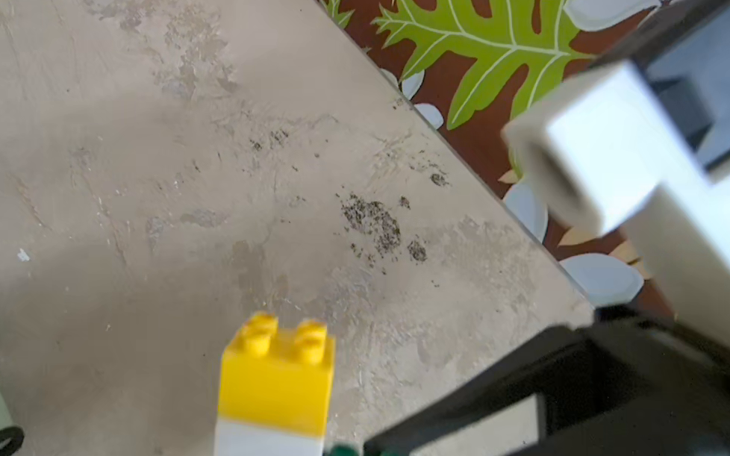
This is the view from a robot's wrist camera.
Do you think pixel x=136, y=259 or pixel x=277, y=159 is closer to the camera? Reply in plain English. pixel x=136, y=259
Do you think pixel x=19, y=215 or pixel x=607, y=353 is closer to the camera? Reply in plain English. pixel x=607, y=353
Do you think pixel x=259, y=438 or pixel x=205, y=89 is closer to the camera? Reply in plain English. pixel x=259, y=438
